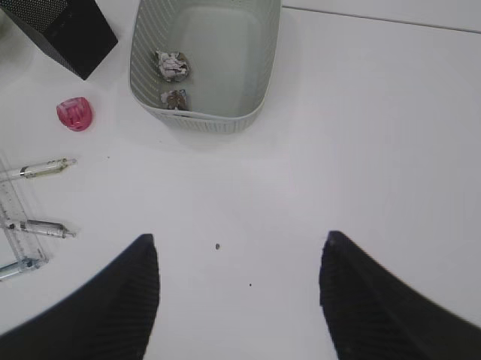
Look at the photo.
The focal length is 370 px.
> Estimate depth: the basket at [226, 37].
Approximately 502mm
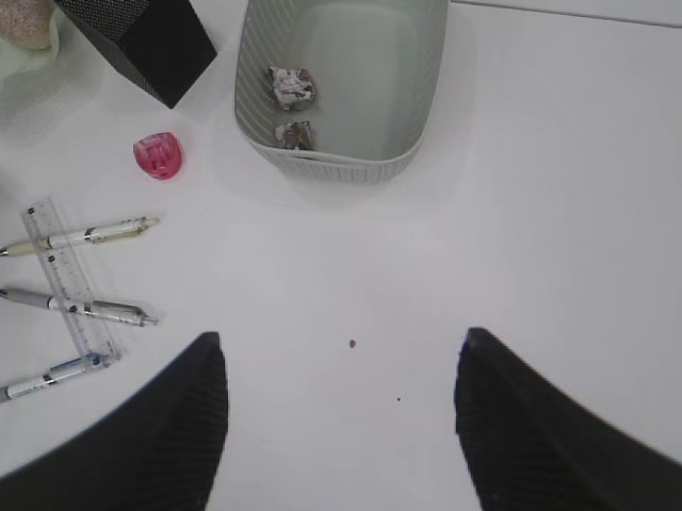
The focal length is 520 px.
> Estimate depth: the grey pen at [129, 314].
Approximately 450mm
